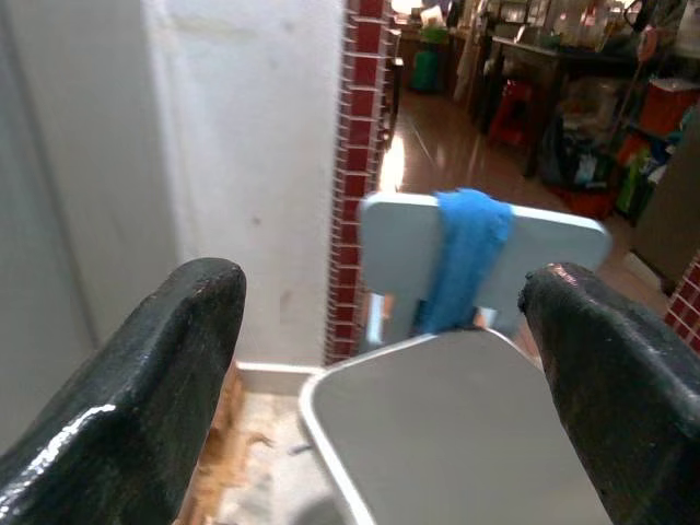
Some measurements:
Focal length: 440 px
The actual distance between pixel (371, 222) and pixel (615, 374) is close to 62 centimeters.
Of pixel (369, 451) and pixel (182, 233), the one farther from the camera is pixel (182, 233).
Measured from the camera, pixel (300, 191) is 89 centimeters away.
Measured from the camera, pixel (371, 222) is 68 centimeters away.
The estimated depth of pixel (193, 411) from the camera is 7 centimeters.
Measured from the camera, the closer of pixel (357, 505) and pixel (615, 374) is pixel (615, 374).
